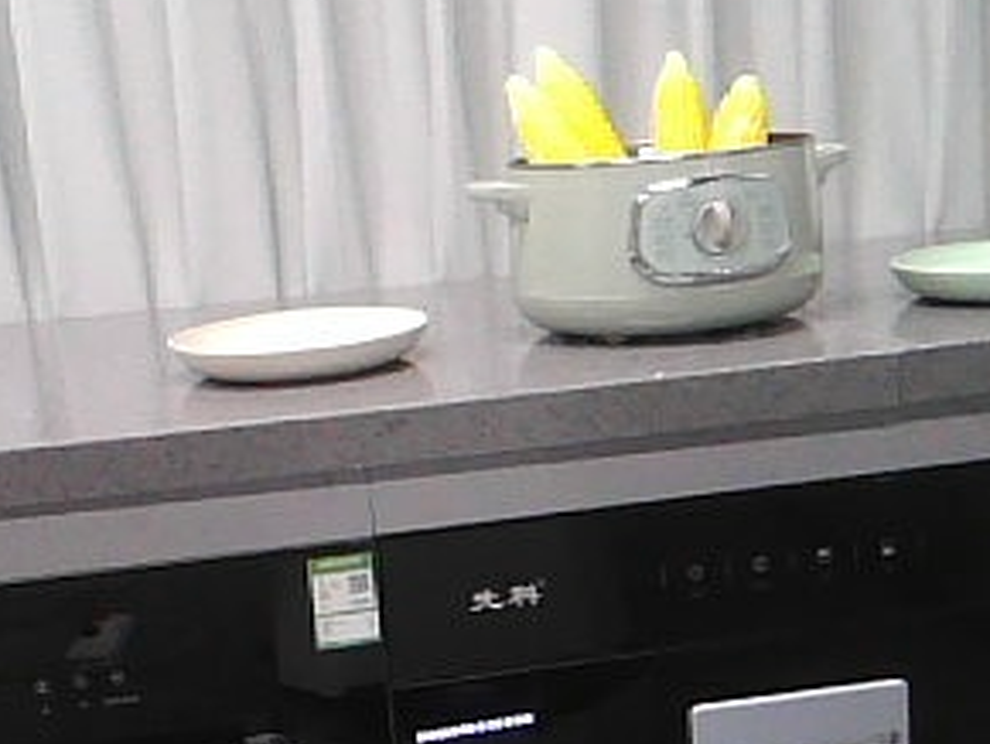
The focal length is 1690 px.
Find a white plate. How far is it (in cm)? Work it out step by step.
Position in the image: (261, 353)
Edges: (183, 355), (421, 331)
Apparent size = √((421 - 183)² + (355 - 331)²) = 239 px
Actual size ≈ 17.1 cm
Distance from the camera = focal length × actual size / apparent size = 1690 × 17.1 / 239 = 120.9 cm
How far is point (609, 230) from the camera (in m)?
1.206
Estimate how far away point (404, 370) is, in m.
1.223
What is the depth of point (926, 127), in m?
1.752
